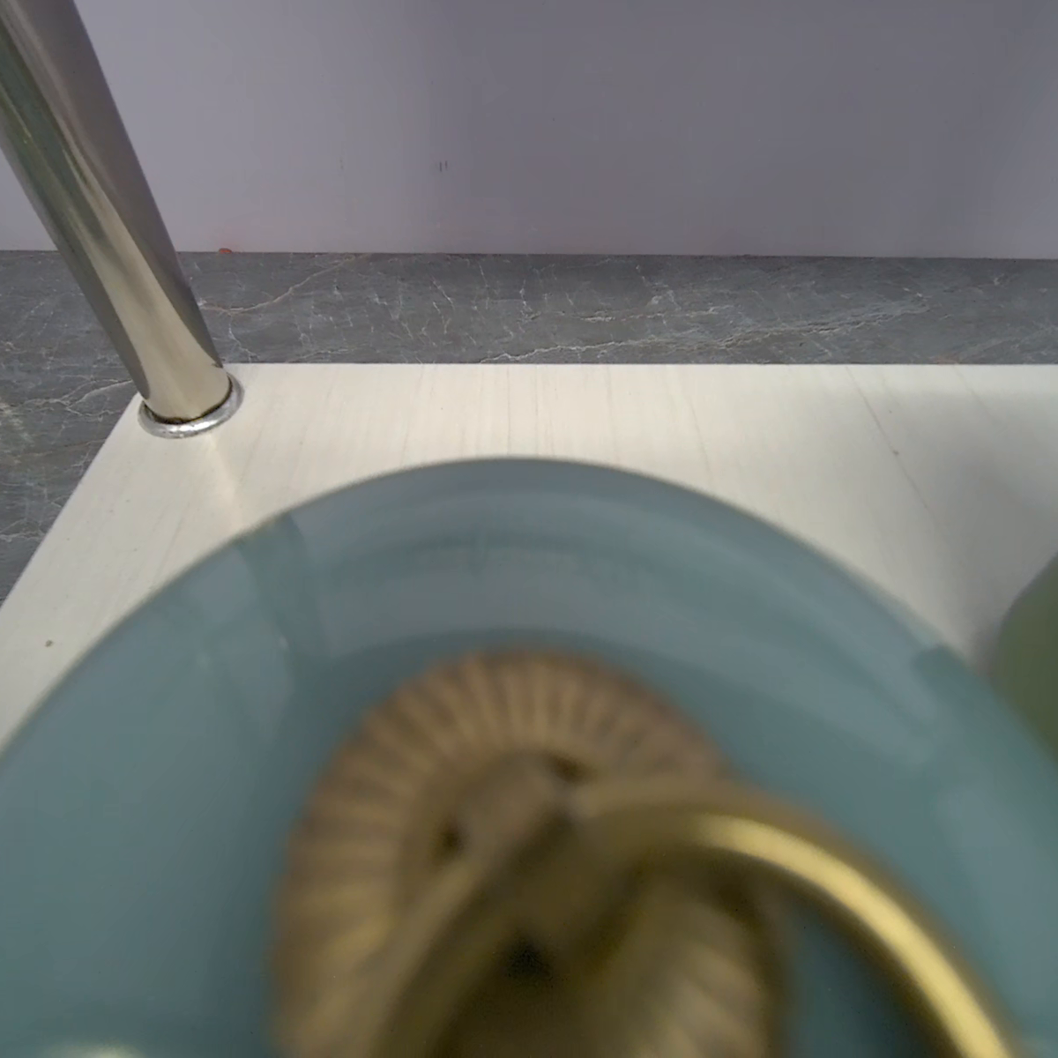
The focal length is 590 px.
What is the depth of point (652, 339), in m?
0.325
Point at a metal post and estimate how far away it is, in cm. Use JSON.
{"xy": [18, 46], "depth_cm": 11.6}
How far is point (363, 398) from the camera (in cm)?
19.0
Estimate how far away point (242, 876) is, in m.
0.089
